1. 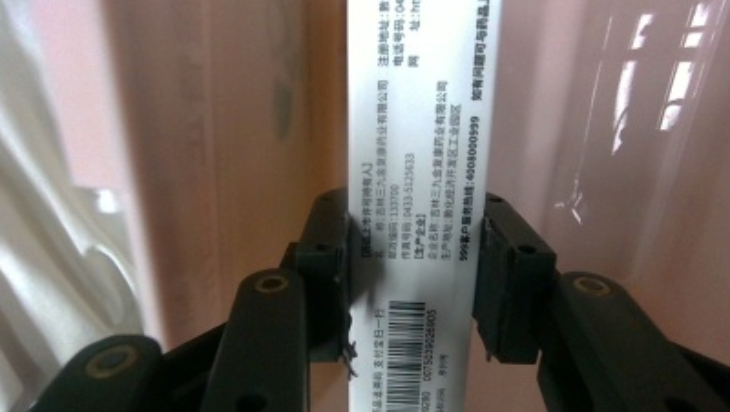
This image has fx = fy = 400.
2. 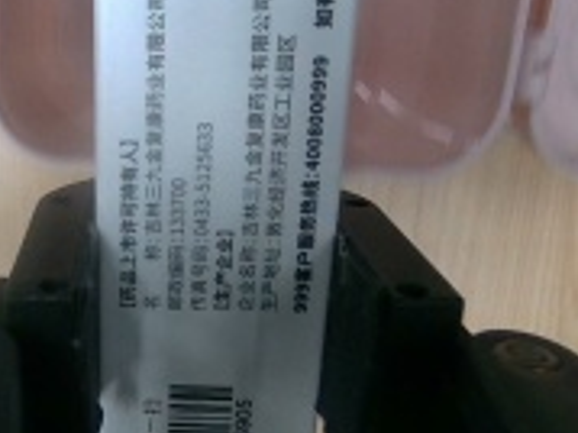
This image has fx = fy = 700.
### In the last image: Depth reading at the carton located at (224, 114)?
Around 81 millimetres

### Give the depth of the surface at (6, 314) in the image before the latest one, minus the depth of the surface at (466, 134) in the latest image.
-102 millimetres

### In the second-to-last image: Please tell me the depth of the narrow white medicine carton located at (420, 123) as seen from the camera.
Around 80 millimetres

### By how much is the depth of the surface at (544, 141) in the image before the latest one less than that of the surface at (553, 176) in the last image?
220 millimetres

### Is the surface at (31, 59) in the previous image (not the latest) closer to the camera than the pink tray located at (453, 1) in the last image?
Yes

